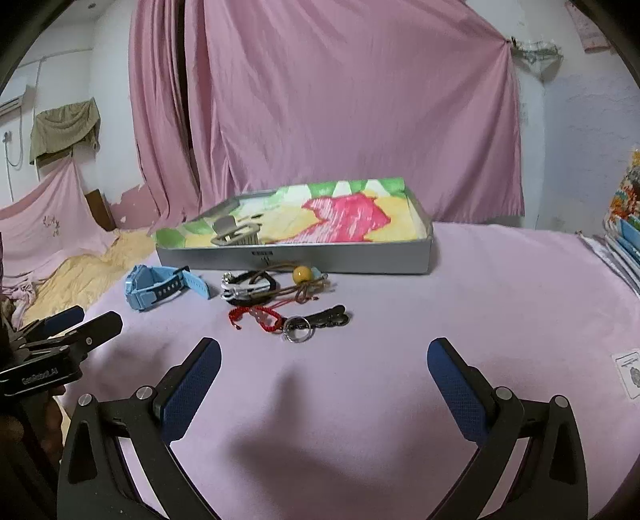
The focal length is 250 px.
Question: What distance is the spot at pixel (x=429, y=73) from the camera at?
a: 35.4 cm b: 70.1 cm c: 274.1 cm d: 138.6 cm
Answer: b

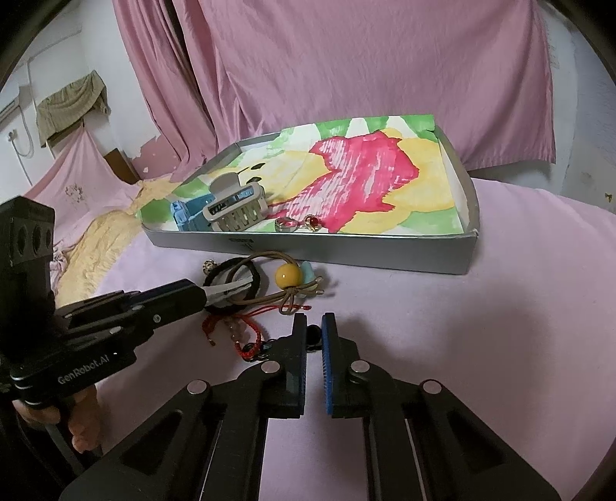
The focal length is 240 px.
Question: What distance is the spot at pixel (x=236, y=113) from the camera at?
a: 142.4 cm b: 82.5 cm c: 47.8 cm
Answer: b

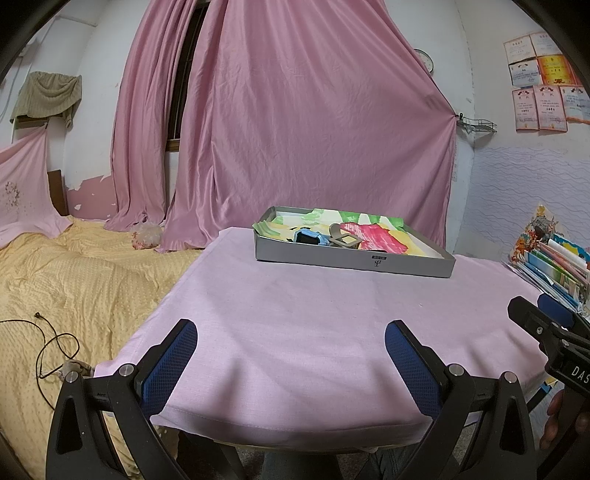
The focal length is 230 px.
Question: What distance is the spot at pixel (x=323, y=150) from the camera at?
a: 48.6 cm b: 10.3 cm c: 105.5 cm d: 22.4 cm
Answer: c

